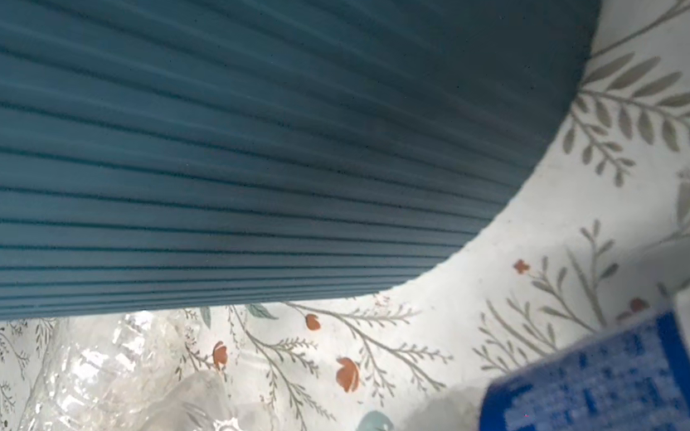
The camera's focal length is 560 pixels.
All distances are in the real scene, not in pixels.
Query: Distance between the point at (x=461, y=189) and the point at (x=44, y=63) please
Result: 11.5 centimeters.
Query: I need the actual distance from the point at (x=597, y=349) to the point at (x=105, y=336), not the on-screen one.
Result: 20.6 centimeters.
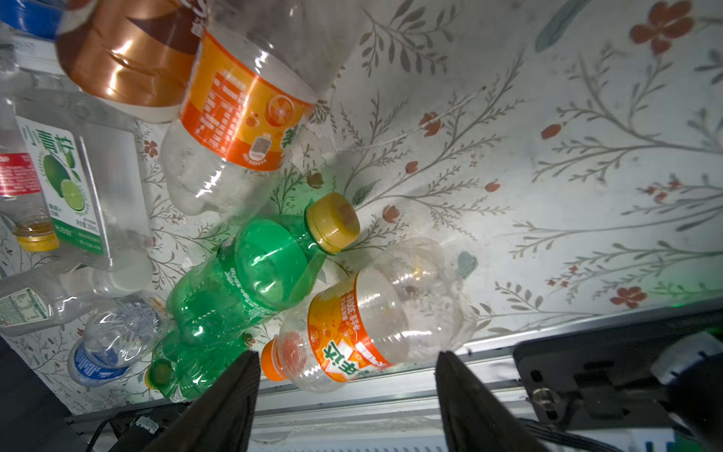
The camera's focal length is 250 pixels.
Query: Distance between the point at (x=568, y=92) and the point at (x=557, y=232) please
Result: 7.0 centimeters.
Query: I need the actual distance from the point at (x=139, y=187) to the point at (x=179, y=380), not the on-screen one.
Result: 16.9 centimeters.
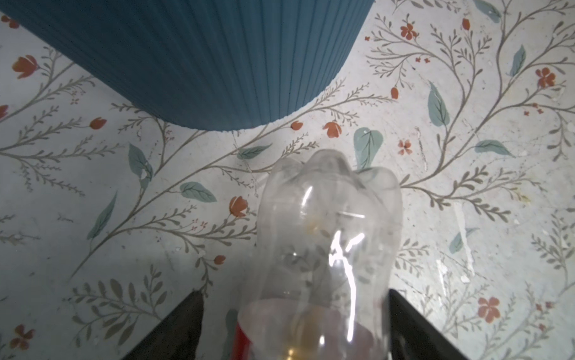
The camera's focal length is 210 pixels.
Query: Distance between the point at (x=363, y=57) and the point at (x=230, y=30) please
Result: 11.9 centimeters.
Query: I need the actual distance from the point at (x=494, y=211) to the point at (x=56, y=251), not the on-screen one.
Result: 26.8 centimeters.
